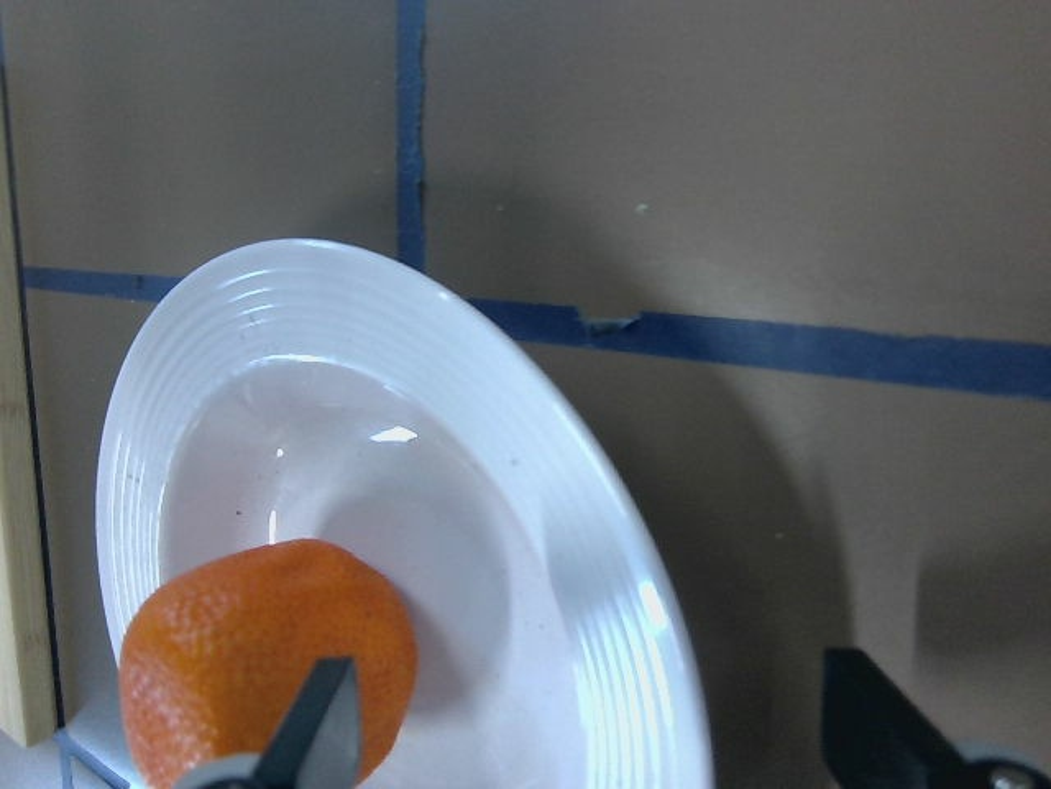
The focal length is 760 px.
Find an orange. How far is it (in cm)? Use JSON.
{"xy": [220, 650], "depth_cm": 17.8}
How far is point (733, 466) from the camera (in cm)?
16.7
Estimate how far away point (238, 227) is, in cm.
25.1
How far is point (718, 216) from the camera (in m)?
0.161
